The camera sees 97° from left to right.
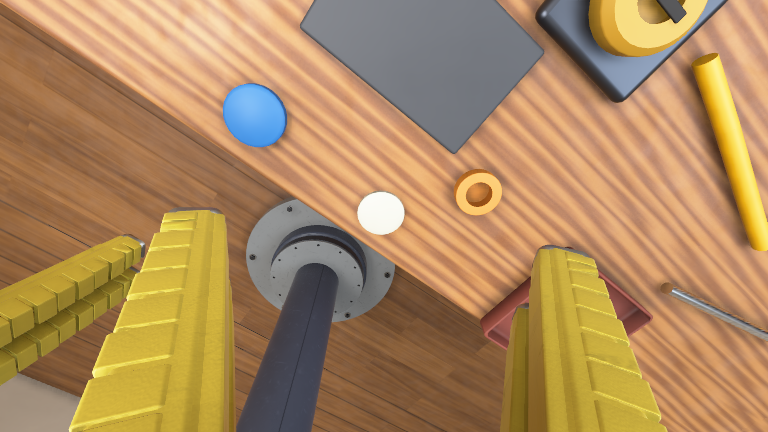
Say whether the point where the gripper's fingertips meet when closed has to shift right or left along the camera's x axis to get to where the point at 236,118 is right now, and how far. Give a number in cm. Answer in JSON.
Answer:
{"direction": "left", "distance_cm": 14.9}

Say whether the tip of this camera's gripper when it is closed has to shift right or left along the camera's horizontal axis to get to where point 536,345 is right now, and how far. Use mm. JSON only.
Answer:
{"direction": "right", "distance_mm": 43}

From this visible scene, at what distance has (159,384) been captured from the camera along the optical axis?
6.2 cm

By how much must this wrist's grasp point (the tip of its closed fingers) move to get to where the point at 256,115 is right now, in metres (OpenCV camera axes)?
(-0.128, -0.126, 0.202)

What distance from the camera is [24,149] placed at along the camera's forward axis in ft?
3.59

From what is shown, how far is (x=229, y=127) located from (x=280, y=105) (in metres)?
0.06

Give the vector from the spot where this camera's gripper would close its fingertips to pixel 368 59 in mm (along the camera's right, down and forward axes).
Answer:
(-13, -174, 183)

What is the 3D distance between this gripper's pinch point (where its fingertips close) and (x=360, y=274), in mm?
1016

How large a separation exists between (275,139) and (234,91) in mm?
59

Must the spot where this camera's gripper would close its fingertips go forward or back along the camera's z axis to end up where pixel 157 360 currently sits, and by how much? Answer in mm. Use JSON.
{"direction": "back", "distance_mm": 77}

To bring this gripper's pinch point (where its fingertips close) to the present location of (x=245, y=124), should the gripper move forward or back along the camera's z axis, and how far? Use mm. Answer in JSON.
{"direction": "forward", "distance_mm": 205}

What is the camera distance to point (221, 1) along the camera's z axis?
0.31 m

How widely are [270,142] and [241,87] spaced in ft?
0.19

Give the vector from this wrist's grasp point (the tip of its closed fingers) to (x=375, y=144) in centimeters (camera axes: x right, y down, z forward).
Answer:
(-0.8, -10.1, 22.6)

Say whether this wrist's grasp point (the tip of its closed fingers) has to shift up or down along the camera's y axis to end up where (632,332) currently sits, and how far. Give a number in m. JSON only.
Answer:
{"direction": "down", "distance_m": 0.133}

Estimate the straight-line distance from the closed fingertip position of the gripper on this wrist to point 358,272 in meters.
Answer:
1.01

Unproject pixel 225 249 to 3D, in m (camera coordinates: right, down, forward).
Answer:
(-0.050, 0.011, 0.108)

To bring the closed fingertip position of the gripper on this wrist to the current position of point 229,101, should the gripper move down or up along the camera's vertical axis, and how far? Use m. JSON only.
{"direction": "up", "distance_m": 0.138}

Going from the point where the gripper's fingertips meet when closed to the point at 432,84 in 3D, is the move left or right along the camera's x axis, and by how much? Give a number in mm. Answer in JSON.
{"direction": "right", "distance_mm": 50}

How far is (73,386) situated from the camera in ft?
5.14
